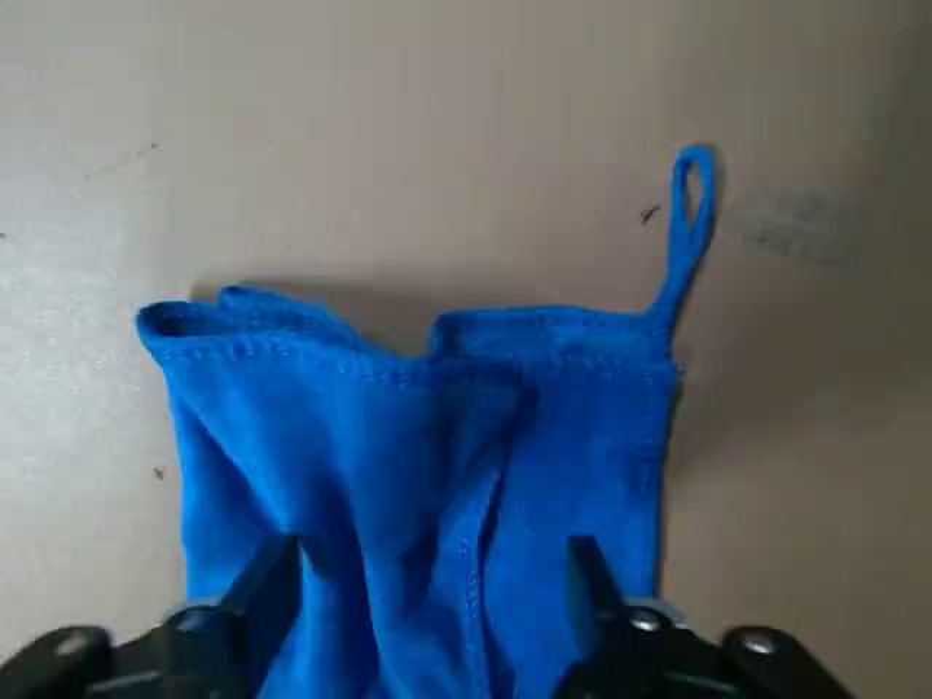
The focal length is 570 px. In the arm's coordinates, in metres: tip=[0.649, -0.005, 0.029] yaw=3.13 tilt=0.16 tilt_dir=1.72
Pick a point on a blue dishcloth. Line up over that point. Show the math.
Blue dishcloth: pixel (423, 479)
Spot straight below the gripper: (437, 536)
Offset right in the image ≈ -0.003 m
Offset up in the image ≈ 0.022 m
Image right, in the arm's axes = (cos(yaw), sin(yaw)) = (cos(3.13), sin(3.13)) = (-1.000, 0.012)
Image up, in the arm's axes = (-sin(yaw), cos(yaw)) = (-0.012, -1.000)
Move = offset right × image right + offset up × image up = -0.003 × (-1.000, 0.012) + 0.022 × (-0.012, -1.000) = (0.003, -0.022) m
New position = tip + move = (0.649, -0.005) + (0.003, -0.022) = (0.652, -0.027) m
Length of the move = √(0.003² + (-0.022)²) = 0.022 m
Lined up before the move (within 0.02 m)? 0.022 ≥ 0.02, so no
